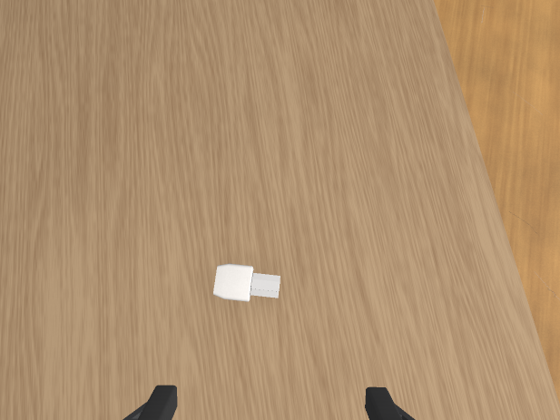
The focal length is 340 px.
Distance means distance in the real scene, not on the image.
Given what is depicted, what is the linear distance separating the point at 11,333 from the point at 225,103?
0.174m

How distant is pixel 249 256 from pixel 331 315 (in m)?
0.056

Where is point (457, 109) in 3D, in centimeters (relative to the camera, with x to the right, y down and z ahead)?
(11.7, -6.6, 22.4)

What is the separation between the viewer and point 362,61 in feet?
0.753

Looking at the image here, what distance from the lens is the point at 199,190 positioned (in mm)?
201

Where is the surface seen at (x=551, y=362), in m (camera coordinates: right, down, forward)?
(0.151, 0.085, 0.189)

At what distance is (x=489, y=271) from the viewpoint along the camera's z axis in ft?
0.649

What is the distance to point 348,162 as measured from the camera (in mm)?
211

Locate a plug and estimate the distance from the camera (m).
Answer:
(244, 283), 0.176 m

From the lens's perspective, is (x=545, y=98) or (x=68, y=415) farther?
(x=545, y=98)

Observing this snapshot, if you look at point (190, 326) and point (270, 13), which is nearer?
point (190, 326)

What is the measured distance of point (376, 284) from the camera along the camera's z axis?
193mm

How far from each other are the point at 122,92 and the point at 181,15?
69 mm

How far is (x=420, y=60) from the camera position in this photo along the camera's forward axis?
0.762 feet

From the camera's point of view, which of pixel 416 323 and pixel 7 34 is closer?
pixel 416 323

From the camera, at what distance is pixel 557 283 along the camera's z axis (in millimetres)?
200

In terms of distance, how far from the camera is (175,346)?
17.9 cm

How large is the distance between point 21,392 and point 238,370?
0.357 ft
